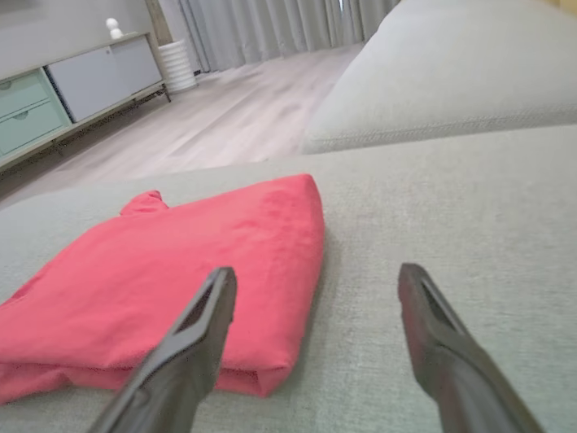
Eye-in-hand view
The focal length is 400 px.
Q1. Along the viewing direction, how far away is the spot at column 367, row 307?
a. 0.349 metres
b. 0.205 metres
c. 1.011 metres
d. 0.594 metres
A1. b

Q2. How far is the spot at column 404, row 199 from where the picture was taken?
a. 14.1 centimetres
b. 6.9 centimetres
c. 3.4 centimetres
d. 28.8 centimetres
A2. d

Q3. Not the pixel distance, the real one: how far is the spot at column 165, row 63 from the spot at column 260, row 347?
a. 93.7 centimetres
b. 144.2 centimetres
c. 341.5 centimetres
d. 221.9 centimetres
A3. c

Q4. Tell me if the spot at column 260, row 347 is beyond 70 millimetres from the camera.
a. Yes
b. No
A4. a

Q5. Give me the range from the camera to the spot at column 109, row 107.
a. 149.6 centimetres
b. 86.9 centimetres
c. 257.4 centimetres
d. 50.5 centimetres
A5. c

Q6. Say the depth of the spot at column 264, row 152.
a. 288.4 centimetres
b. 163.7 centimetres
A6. b

